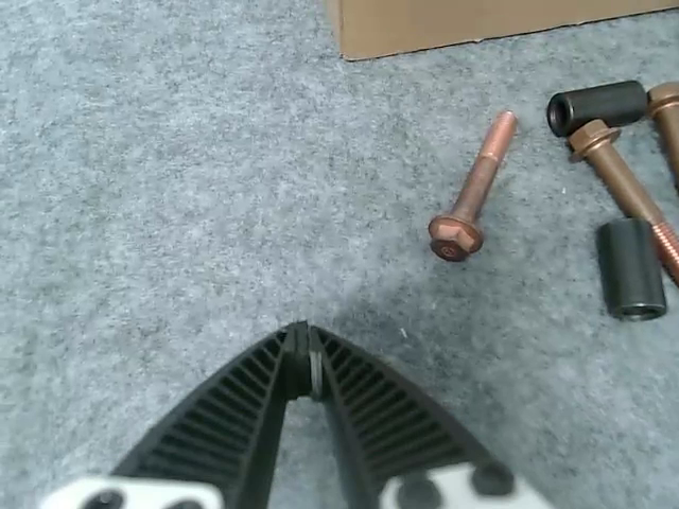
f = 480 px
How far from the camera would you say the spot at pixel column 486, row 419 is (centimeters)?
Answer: 13.8 centimeters.
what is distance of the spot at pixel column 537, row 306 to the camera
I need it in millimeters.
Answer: I'd say 150 millimeters.
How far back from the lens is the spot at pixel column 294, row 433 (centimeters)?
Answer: Estimated at 13.1 centimeters.
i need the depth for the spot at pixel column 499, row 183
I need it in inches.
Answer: It's about 6.2 inches away.
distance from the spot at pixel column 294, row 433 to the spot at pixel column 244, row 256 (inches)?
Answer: That's roughly 2.1 inches.
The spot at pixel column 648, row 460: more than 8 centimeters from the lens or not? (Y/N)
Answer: Y
